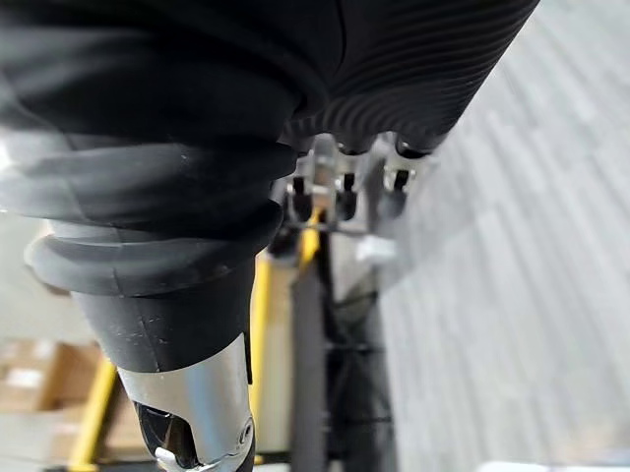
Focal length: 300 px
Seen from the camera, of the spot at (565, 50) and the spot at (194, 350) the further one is the spot at (565, 50).
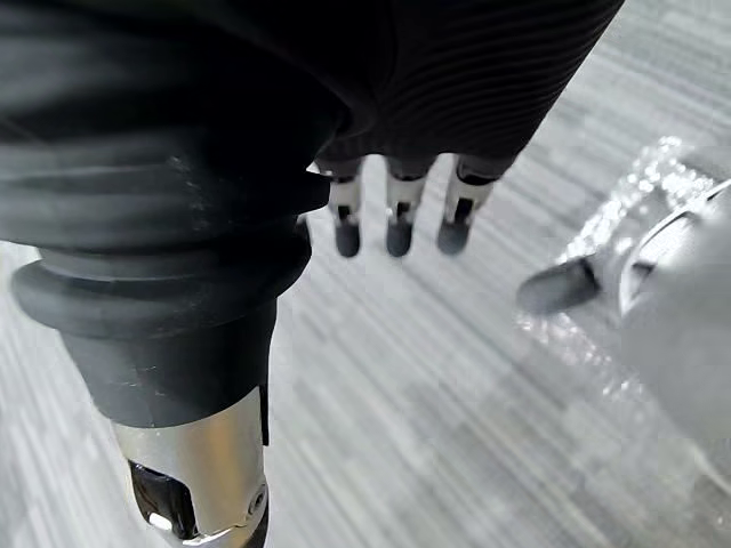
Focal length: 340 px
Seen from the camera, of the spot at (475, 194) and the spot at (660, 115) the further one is the spot at (660, 115).
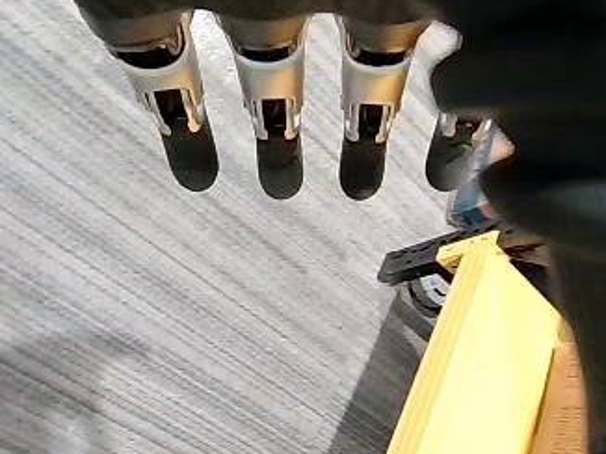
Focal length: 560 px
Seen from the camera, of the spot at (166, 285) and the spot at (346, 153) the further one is the spot at (166, 285).
